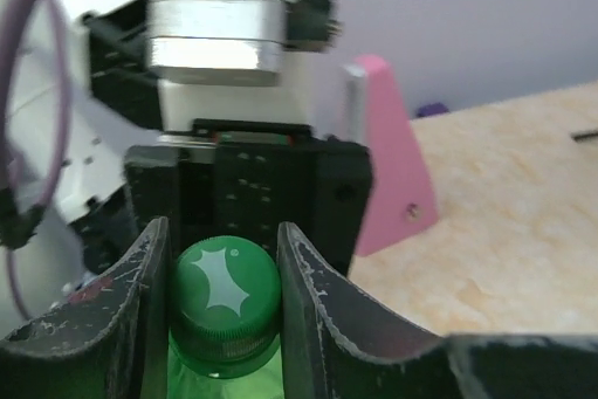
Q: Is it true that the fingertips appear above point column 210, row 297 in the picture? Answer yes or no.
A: yes
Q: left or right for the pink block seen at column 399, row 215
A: right
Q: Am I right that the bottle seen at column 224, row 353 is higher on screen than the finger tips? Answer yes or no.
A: no
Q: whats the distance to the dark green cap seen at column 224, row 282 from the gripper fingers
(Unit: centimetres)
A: 3.0 cm
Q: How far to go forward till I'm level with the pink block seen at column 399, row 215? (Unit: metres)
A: 0.225 m
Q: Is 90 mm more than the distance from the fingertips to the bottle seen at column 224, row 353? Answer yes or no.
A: yes
